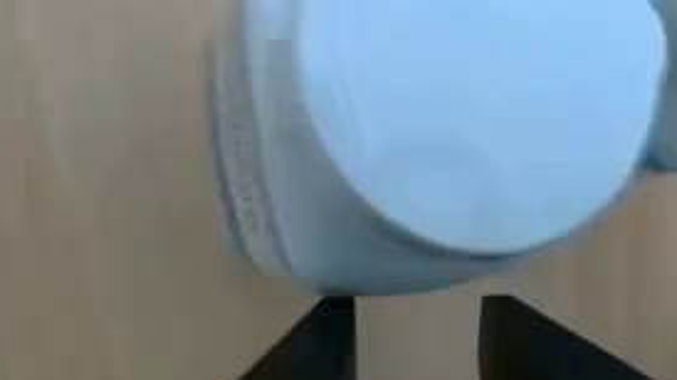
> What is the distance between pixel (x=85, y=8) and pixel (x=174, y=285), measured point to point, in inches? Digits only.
2.0
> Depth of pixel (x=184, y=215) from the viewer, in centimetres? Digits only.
14.6
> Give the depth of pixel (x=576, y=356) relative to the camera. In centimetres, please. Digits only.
8.8
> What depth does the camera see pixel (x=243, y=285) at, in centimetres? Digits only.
14.7
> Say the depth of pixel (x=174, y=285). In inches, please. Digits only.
5.7
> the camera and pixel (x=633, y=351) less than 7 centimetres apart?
No
